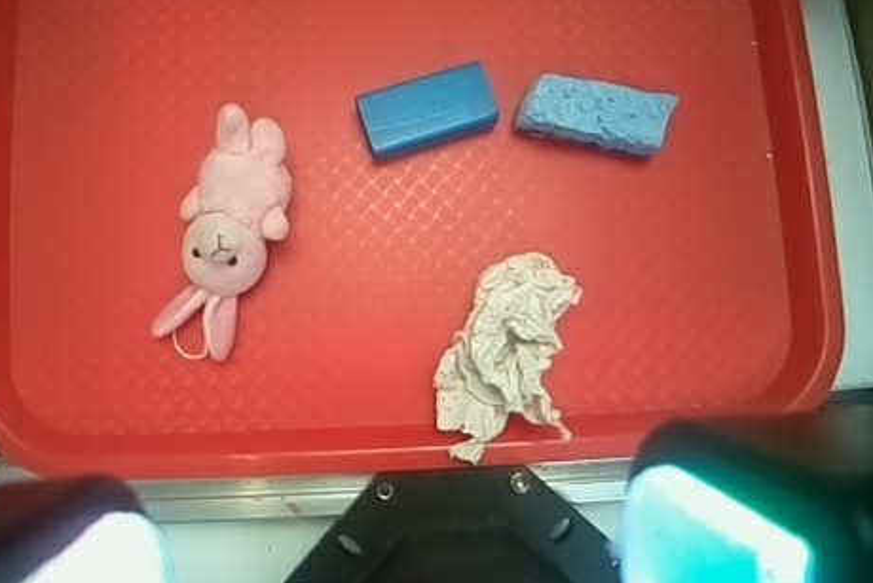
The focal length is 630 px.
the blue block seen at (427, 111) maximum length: 0.062 m.
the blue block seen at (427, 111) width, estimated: 0.032 m.
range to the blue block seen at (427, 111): 0.292 m.
